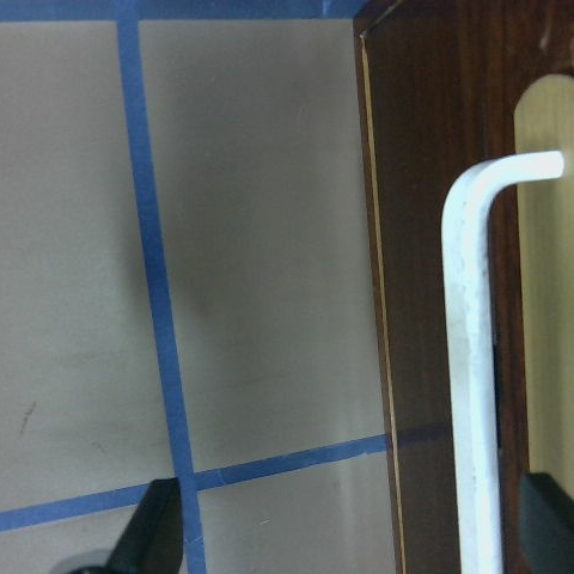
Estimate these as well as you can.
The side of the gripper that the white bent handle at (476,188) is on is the right.
